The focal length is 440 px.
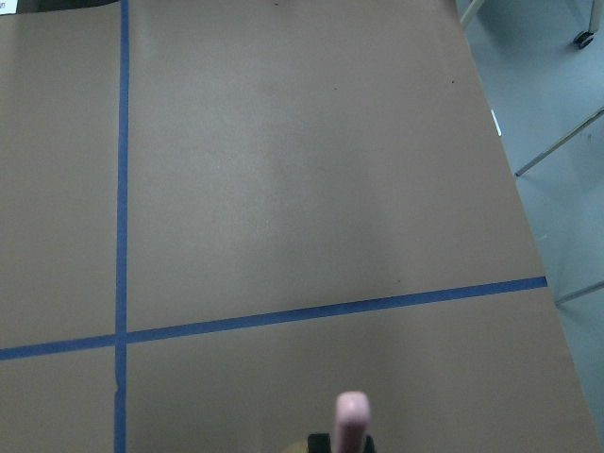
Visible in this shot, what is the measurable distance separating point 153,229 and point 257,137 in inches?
5.65

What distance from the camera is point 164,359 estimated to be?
0.386 meters

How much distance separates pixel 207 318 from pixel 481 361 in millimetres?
250

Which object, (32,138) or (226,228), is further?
(32,138)

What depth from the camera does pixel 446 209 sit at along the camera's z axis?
0.440 metres

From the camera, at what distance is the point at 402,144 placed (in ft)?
1.524

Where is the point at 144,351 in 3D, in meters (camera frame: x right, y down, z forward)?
(-0.141, 0.113, 0.388)

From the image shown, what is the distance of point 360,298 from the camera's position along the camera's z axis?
0.408m

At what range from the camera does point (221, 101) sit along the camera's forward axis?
480mm

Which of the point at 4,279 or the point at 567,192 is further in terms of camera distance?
the point at 567,192

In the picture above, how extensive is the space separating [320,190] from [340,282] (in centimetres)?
9.8

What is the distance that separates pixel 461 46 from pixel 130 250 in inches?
16.98

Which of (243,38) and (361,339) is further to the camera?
(243,38)

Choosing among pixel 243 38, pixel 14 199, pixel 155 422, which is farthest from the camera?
pixel 243 38

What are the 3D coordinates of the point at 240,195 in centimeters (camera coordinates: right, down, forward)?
(-6.4, -3.0, 44.2)

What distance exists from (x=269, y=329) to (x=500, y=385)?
0.209m

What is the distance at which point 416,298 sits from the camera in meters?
0.408

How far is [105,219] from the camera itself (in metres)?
0.431

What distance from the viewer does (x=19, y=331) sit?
393mm

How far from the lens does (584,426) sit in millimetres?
372

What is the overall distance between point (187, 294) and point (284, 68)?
274mm

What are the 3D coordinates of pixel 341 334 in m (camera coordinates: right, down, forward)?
(0.034, 0.099, 0.396)

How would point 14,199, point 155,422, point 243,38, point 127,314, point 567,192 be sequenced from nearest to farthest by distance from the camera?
point 155,422 < point 127,314 < point 14,199 < point 243,38 < point 567,192
